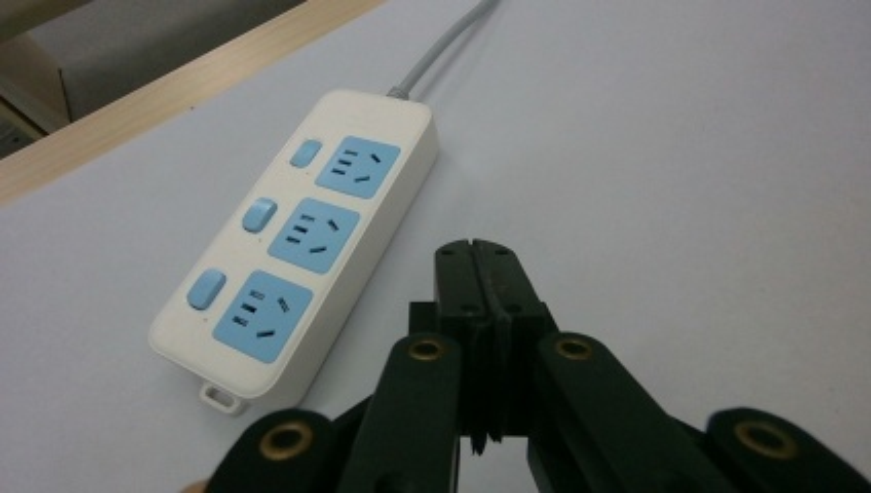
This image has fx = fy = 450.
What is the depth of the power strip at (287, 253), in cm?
22.6
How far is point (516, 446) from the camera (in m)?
0.175
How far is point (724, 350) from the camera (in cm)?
18.2
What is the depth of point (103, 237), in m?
0.268
